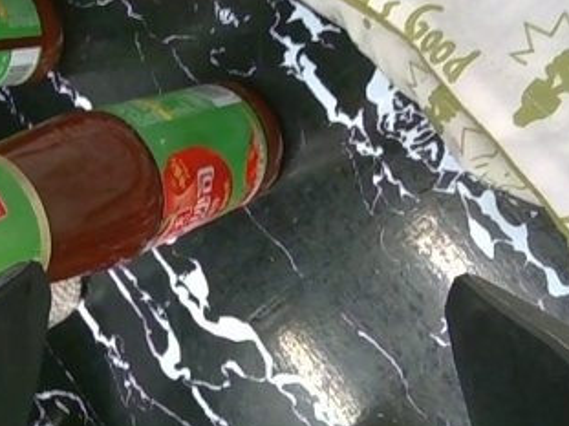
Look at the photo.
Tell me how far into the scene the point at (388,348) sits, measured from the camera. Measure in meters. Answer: 0.302 meters
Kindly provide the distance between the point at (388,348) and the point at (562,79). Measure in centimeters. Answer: 14.4 centimeters
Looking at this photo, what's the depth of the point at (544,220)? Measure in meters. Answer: 0.257 meters
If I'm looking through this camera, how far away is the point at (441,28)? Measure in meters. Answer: 0.213 meters
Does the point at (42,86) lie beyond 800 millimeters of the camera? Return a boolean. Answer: false
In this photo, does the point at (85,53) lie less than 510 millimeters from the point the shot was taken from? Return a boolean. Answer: true
